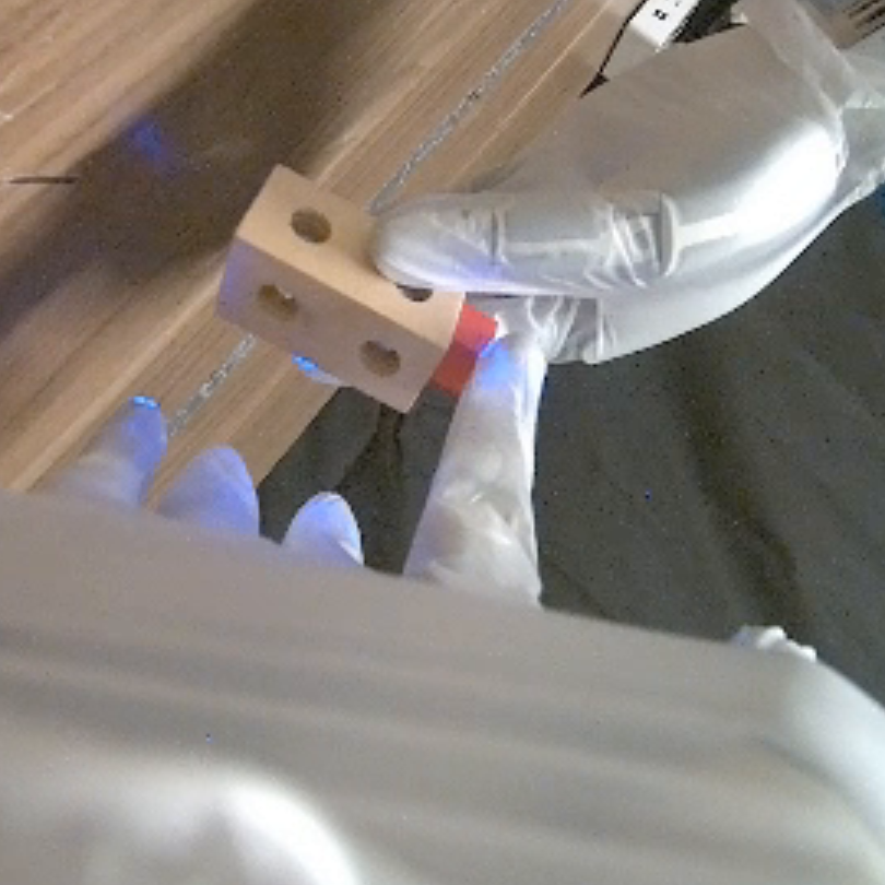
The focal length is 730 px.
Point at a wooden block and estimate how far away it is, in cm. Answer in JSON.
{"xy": [309, 296], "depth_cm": 19.4}
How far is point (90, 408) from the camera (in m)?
0.288
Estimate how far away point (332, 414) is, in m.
0.668
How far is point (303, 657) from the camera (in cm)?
6.5
